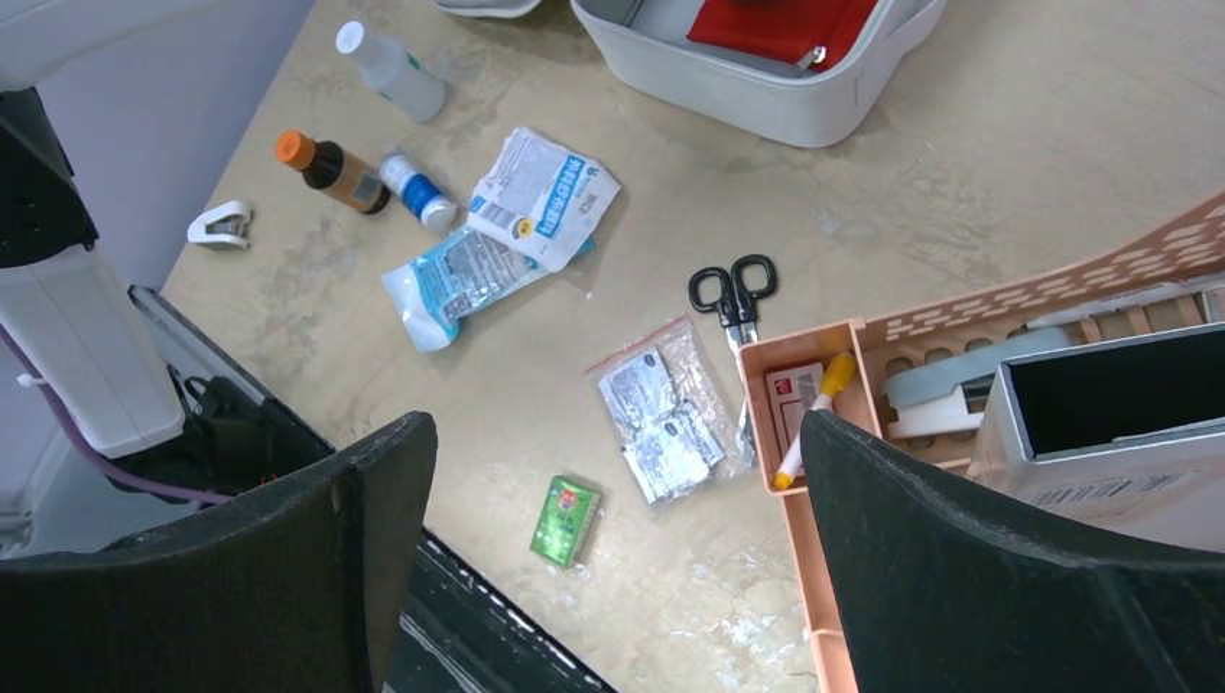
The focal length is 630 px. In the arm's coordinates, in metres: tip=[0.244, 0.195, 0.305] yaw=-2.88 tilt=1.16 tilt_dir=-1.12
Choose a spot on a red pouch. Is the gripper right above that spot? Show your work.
Red pouch: at (776, 29)
Where the gripper would land: (771, 465)
Offset right in the image: about 0.012 m
Offset up in the image: about 0.309 m
Image right, in the arm's axes = (cos(yaw), sin(yaw)) = (cos(-2.88), sin(-2.88)) = (-0.966, -0.259)
Image up, in the arm's axes = (-sin(yaw), cos(yaw)) = (0.259, -0.966)
Move = offset right * image right + offset up * image up = 0.012 * (-0.966, -0.259) + 0.309 * (0.259, -0.966) = (0.068, -0.302) m
Target = tip + move = (0.244, 0.195) + (0.068, -0.302) = (0.312, -0.107) m
Distance to move = sqrt(0.068^2 + (-0.302)^2) = 0.310 m
Lined up (within 0.02 m)? 0.310 >= 0.02, so no
